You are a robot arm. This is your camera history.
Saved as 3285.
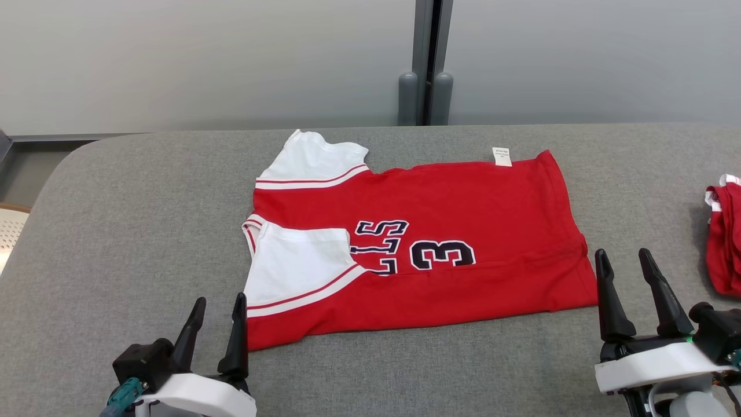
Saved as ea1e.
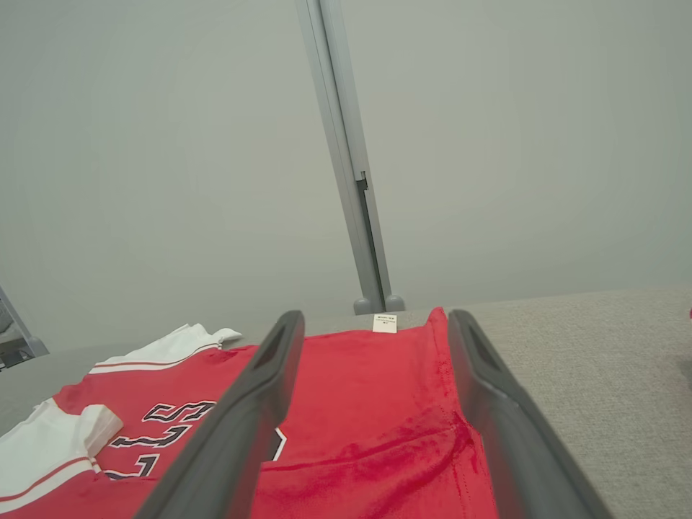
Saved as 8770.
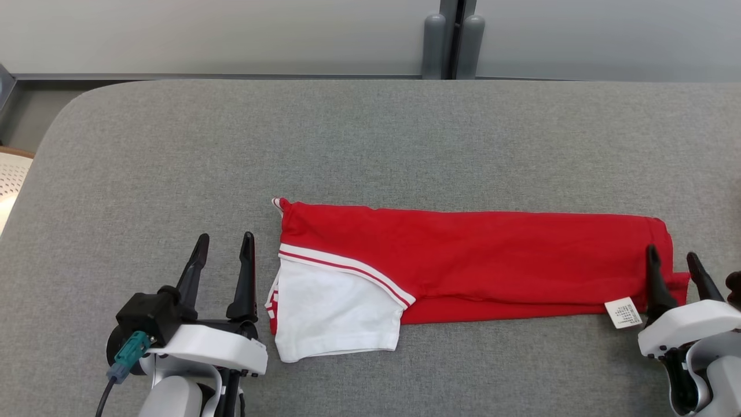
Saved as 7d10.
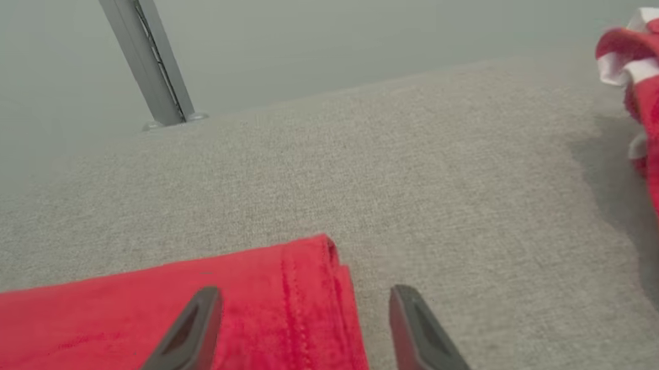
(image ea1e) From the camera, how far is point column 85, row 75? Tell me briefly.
Roughly 72.5 centimetres.
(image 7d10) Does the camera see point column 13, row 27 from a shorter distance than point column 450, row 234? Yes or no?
No.
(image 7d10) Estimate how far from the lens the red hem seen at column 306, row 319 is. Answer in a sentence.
That's 12.6 centimetres.
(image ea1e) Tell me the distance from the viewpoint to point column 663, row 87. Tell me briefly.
About 52.6 centimetres from the camera.
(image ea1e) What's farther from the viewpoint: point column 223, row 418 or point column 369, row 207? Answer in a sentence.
Point column 369, row 207 is farther.
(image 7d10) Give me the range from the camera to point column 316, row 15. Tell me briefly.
58.4 centimetres from the camera.
